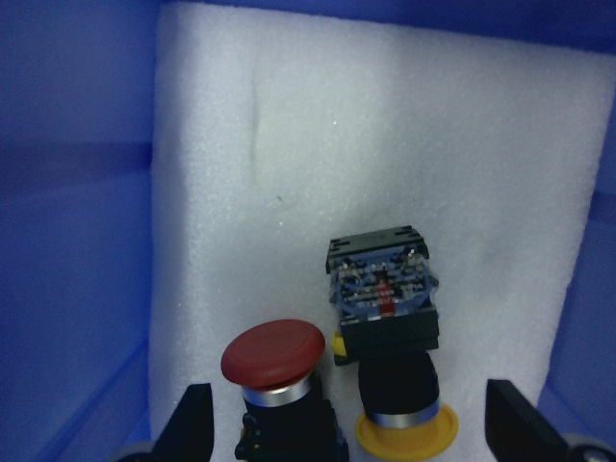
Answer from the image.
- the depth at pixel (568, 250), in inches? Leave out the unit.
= 7.9
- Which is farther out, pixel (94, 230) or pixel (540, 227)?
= pixel (540, 227)
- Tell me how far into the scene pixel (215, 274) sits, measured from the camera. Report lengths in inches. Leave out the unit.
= 7.9
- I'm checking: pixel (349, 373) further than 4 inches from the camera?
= yes
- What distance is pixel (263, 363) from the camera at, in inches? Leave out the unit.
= 6.8
